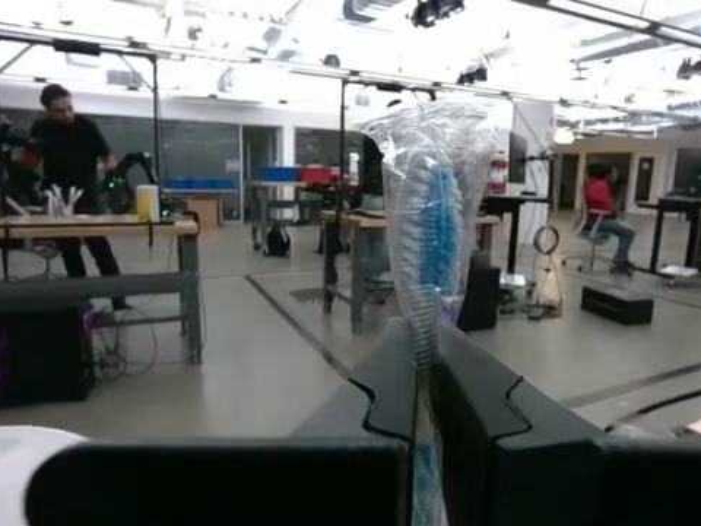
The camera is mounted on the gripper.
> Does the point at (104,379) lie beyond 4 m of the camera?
No
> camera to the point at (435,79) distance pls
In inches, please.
179 in
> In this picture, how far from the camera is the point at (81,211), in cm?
267 cm
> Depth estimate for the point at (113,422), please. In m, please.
2.04 m
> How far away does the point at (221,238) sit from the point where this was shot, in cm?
495 cm
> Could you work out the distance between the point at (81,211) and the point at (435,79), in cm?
332 cm
